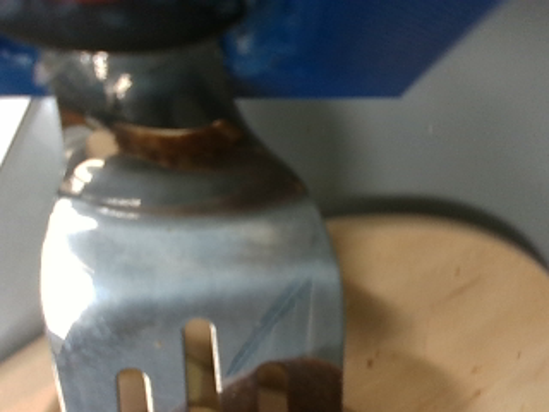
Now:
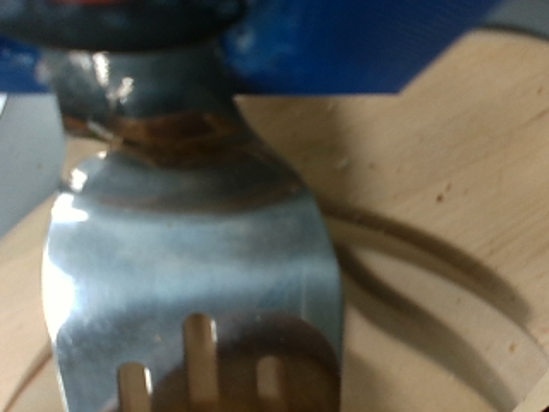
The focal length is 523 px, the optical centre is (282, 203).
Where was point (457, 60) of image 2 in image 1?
[378, 252]
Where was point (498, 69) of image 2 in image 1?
[416, 258]
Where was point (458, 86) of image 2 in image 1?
[381, 273]
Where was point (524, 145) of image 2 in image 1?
[444, 320]
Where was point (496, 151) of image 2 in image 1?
[419, 326]
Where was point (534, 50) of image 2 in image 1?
[448, 242]
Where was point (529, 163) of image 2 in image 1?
[449, 335]
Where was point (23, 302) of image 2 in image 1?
out of view
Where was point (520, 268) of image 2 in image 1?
out of view
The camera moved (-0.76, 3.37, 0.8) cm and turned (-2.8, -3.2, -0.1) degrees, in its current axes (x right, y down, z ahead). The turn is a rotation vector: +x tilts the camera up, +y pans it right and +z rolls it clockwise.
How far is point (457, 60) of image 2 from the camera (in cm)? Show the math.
In image 1: (378, 252)
Lens distortion: small
With the camera's turn undone = (378, 252) rotated by (2.8, 3.2, 0.1) degrees = (408, 227)
Shift in y = 227 - 60 = 167 px
Pixels from centre = 227 - 203 = 24 px
Depth = (focal length × move down - pixels from centre × move ahead) / shift = (523 × 3.37 - 24 × 0.8) / 167 = (1762.51 - 19.2) / 167 = 1743.31 / 167 = 10.4 cm
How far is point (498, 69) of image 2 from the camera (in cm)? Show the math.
In image 1: (416, 258)
Lens distortion: small
With the camera's turn undone = (416, 258) rotated by (2.8, 3.2, 0.1) degrees = (447, 233)
Shift in y = 233 - 69 = 164 px
Pixels from centre = 233 - 203 = 30 px
Depth = (focal length × move down - pixels from centre × move ahead) / shift = (523 × 3.37 - 30 × 0.8) / 164 = (1762.51 - 24) / 164 = 1738.51 / 164 = 10.6 cm
